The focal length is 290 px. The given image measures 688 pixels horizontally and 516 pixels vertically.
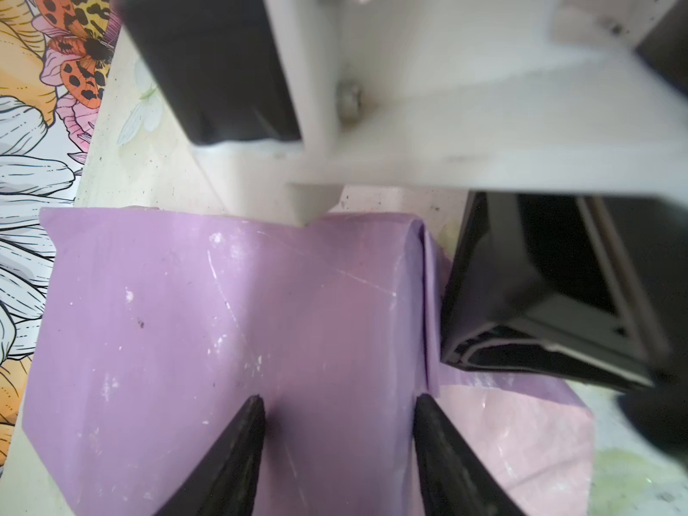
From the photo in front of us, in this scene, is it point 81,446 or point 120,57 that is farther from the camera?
point 120,57

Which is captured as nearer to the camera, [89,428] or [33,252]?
[89,428]

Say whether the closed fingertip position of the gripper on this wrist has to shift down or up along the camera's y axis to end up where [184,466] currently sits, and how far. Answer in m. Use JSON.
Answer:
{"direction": "down", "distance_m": 0.024}

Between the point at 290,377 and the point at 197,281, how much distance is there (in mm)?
57

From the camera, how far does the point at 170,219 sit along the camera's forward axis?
0.132 meters

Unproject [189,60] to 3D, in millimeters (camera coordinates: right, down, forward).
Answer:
(-25, -30, 46)

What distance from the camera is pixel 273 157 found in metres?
0.053

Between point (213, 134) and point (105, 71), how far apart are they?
0.522m

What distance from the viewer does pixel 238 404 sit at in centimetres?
10.1

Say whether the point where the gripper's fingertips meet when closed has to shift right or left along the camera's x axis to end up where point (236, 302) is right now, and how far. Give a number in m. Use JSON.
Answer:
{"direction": "left", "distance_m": 0.038}

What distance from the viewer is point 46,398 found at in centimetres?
15.8

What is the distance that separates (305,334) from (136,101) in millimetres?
376

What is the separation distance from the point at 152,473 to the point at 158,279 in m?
0.072

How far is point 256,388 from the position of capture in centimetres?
9.8

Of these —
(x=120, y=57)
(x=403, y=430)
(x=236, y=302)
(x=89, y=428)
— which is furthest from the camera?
(x=120, y=57)

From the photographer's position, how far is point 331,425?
8.4 centimetres

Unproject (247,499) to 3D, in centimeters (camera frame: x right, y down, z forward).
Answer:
(-2.6, 6.1, 8.1)

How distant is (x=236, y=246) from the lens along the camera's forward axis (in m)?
0.110

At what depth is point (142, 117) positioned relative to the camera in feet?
1.029

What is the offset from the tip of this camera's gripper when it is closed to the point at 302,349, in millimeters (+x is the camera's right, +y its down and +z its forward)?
(-11, -21, -5)

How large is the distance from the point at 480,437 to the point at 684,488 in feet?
0.207

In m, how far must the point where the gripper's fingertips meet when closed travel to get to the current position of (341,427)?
0.013

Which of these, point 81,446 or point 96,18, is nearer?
point 81,446

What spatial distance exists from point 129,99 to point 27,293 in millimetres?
271

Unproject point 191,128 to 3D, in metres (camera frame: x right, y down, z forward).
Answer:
(-0.029, -0.023, 0.054)

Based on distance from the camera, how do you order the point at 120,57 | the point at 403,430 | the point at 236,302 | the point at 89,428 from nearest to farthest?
1. the point at 403,430
2. the point at 236,302
3. the point at 89,428
4. the point at 120,57

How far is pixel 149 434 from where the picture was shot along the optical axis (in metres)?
0.120
